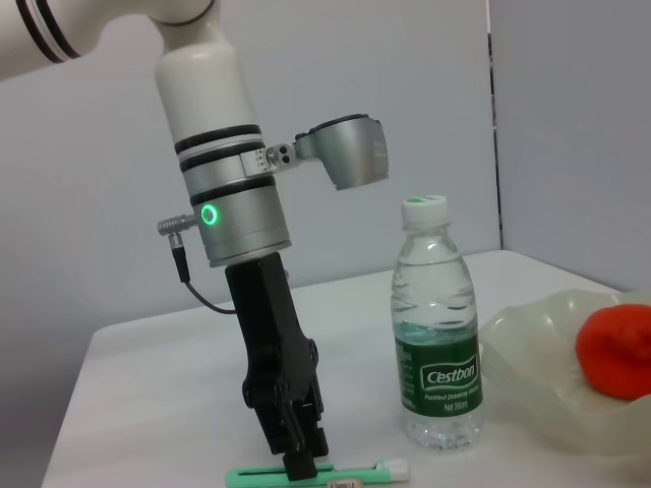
Q: Check whether the distance from the camera to the point at x=376, y=165 exceeds 20 cm.
1. No
2. Yes
A: 2.
Q: From the camera's point of view, which is nearer: the point at x=82, y=139 or the point at x=356, y=147?
1. the point at x=82, y=139
2. the point at x=356, y=147
A: 2.
Q: Has the grey wall seen at x=407, y=92 got more than 200 cm of space between it and the camera?
1. Yes
2. No
A: 2.
Q: Depth check: which is nearer the camera, the point at x=323, y=254 or the point at x=581, y=424?
1. the point at x=323, y=254
2. the point at x=581, y=424
A: 2.
Q: Which sits closer to the camera, the point at x=391, y=254 or the point at x=476, y=460, in this frame?
1. the point at x=476, y=460
2. the point at x=391, y=254
A: 1.
Q: What is the distance between the point at x=356, y=147 and the grey wall seen at x=407, y=92, measured point to point?
1. 29 cm
2. 52 cm
A: 2.
